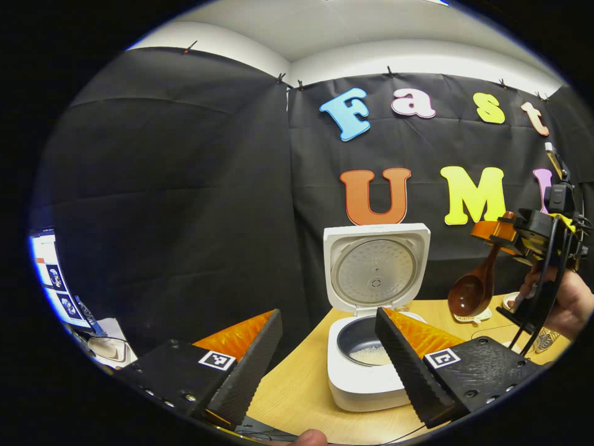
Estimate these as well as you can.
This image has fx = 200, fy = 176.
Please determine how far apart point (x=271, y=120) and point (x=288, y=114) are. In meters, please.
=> 0.175 meters
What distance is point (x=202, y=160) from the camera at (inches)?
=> 25.1 inches
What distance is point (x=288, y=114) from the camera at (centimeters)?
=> 94.8 centimeters
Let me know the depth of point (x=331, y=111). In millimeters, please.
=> 862 millimeters
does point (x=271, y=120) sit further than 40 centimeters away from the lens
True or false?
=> true
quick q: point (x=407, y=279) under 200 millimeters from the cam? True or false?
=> false
